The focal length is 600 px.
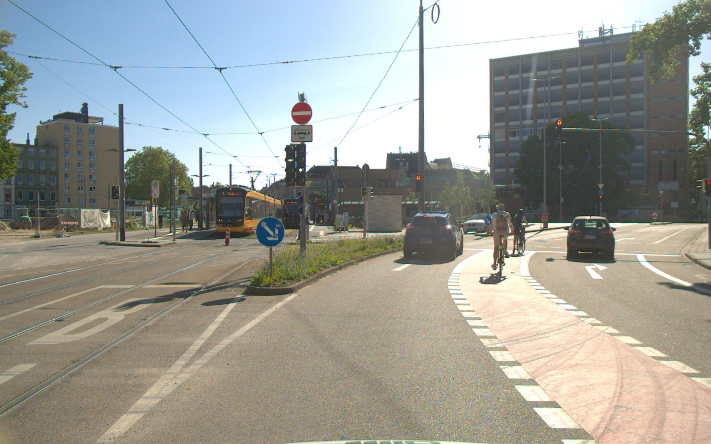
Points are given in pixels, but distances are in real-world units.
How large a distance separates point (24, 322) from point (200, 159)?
153 ft

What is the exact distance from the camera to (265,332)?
799cm

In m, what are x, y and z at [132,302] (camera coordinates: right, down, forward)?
(-4.02, 1.41, 10.53)

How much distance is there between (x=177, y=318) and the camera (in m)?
8.87

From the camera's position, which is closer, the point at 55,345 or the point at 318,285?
the point at 55,345

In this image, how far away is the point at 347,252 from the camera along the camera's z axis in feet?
62.4

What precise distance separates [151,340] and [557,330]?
5.40 metres

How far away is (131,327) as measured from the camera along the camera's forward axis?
8135 millimetres

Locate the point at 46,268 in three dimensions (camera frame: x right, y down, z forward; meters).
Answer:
(-9.61, 1.45, 18.24)

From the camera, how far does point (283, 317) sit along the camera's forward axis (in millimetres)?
9017

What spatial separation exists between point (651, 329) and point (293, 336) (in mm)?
5000

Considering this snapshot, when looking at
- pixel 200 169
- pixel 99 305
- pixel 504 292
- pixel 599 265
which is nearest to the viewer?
pixel 99 305

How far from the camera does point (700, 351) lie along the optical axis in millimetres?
7099

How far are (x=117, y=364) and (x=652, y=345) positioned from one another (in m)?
6.21

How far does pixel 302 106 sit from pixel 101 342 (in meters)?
10.3

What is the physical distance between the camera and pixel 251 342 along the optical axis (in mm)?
7399

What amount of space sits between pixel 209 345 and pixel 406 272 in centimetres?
905

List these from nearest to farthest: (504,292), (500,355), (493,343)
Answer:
1. (500,355)
2. (493,343)
3. (504,292)

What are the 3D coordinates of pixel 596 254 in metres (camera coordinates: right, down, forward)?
(9.18, 1.34, 23.33)

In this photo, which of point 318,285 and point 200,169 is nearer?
point 318,285

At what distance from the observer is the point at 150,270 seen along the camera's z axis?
54.7 ft

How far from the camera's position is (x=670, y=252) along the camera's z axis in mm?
25122

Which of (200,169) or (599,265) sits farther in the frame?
(200,169)
